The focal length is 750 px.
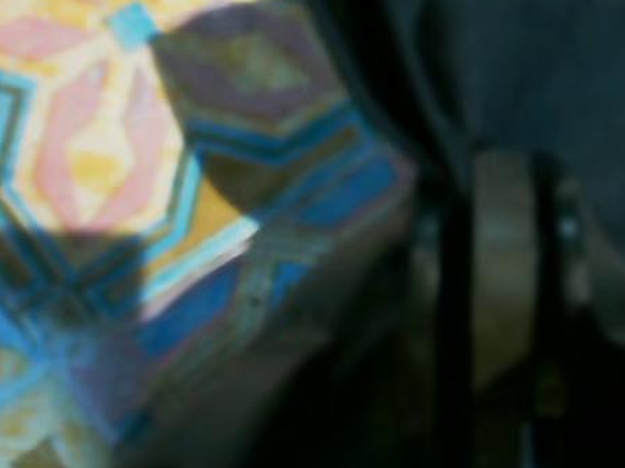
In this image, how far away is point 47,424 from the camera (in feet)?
0.488

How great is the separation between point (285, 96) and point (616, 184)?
0.071m

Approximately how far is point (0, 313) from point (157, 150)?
0.040m

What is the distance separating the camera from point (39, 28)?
15.0cm

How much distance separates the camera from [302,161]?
0.153 metres

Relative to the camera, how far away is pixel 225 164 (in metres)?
0.152

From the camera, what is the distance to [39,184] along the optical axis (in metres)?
0.149

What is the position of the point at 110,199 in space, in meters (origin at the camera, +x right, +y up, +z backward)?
(-0.035, 0.006, -0.150)

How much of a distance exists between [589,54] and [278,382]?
0.106 meters

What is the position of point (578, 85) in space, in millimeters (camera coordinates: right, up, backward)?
(55, 31, -148)

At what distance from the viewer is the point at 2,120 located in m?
0.149

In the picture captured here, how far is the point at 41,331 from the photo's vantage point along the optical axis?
5.87 inches

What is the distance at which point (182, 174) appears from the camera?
0.497 ft

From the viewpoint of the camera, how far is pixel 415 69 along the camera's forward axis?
0.139 metres

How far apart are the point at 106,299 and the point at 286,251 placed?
33 mm

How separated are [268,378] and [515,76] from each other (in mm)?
91

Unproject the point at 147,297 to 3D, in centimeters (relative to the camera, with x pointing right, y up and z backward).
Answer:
(-2.9, -1.2, -15.1)

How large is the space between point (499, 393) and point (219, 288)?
0.230 ft
